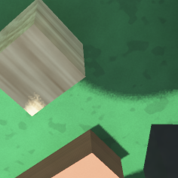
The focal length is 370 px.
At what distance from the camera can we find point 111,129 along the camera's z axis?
0.677 ft

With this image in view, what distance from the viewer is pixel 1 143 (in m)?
0.208

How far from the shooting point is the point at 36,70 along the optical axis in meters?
0.149

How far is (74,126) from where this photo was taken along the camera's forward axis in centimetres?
20.4

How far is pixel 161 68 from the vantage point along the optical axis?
0.187m

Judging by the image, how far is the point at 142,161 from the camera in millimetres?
220

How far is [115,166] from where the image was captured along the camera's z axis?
204 mm

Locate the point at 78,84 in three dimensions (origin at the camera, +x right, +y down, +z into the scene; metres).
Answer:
(-0.005, -0.002, 0.190)

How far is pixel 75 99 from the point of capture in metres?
0.195
